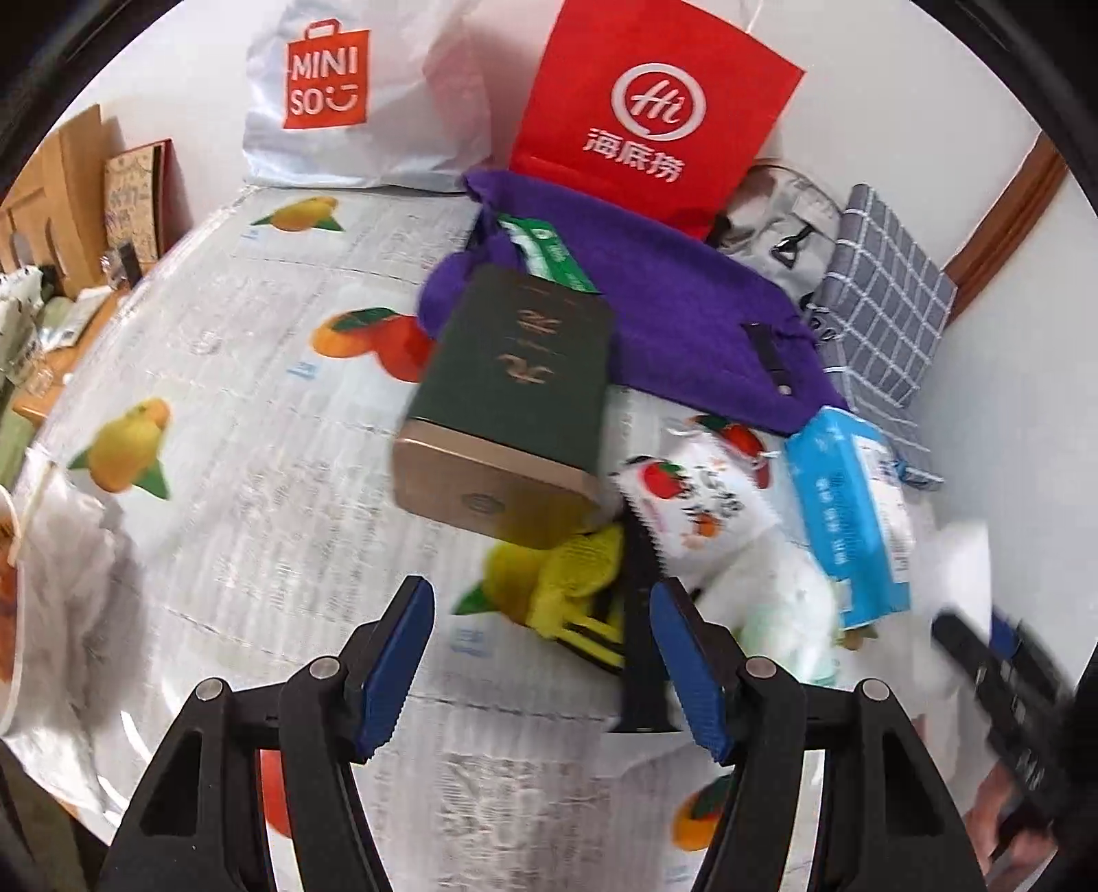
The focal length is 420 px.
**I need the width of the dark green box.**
7.4 cm.

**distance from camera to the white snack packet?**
18.5 cm.

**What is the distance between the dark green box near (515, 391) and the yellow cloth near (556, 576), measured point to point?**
7.9 cm.

